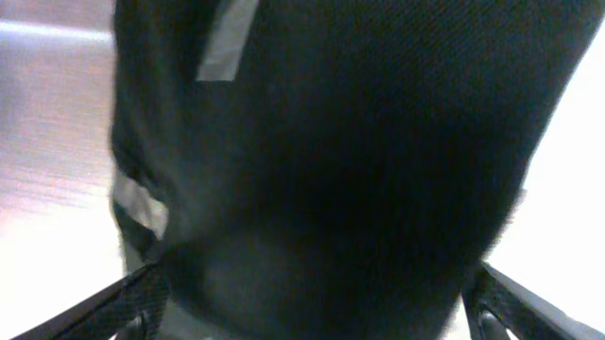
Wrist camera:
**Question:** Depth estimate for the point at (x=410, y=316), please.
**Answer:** 107 mm

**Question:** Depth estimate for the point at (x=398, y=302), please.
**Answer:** 107 mm

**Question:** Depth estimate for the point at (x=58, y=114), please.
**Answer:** 170 mm

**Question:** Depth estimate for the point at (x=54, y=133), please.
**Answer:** 174 mm

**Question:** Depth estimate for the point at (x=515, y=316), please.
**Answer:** 71 mm

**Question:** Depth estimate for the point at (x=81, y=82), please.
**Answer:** 162 mm

